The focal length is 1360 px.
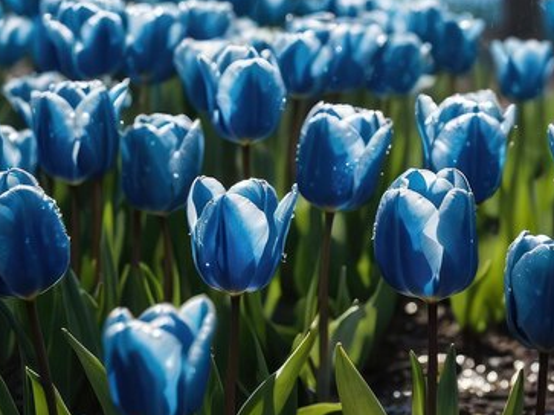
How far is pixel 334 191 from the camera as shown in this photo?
7.03ft

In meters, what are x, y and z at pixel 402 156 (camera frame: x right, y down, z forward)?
(0.33, -0.14, 3.61)

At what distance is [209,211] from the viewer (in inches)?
67.6

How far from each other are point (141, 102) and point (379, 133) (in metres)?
1.62

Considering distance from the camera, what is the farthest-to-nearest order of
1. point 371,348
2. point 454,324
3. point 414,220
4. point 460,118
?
point 454,324 > point 371,348 > point 460,118 > point 414,220

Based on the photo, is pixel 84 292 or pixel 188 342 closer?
pixel 188 342

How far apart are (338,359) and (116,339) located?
0.42 meters

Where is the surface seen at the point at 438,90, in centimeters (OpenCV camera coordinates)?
(59, -43, 495)

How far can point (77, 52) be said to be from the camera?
3074mm

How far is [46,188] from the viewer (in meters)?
3.08

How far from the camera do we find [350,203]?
2.16 meters

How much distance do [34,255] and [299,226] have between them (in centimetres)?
132

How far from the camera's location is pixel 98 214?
9.15 feet

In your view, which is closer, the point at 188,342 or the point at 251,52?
the point at 188,342

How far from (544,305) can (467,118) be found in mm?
583

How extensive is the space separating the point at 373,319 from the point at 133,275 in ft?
1.59

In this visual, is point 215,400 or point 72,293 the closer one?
point 215,400

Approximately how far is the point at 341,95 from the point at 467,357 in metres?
1.04

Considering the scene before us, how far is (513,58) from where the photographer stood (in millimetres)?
3642

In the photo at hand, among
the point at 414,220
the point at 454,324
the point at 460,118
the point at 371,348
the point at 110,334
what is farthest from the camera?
the point at 454,324

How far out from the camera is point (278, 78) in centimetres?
252

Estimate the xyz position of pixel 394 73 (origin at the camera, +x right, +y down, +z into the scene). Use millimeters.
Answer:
(303, -344, 3498)

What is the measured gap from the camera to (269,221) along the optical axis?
1.77 metres
